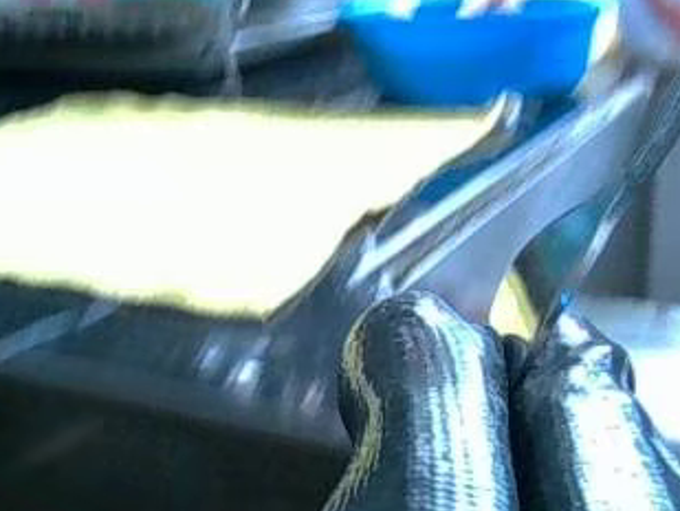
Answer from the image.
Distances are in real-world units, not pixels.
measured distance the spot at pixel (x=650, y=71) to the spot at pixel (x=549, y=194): 225 millimetres
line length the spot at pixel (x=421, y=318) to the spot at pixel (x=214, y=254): 212 millimetres
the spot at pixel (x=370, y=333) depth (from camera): 88 millimetres
